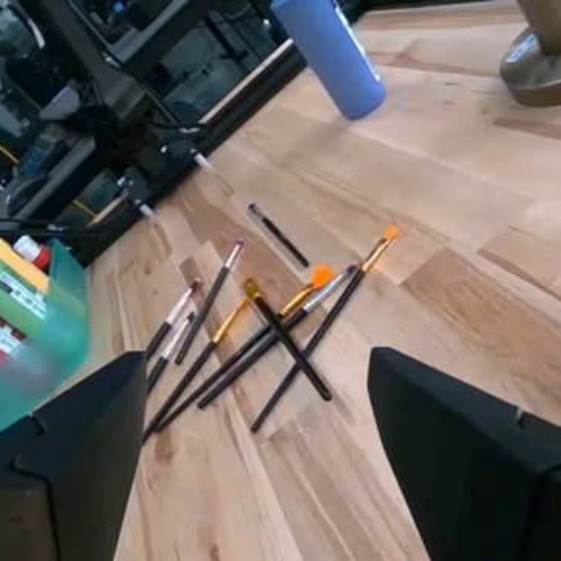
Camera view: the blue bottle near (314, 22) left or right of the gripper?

Right

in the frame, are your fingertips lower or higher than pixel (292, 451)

Higher

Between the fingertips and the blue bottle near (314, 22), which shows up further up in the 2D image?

The blue bottle near (314, 22)

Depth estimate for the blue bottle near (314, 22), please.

~448 millimetres

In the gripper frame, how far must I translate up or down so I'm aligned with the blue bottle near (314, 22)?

Up 113 millimetres

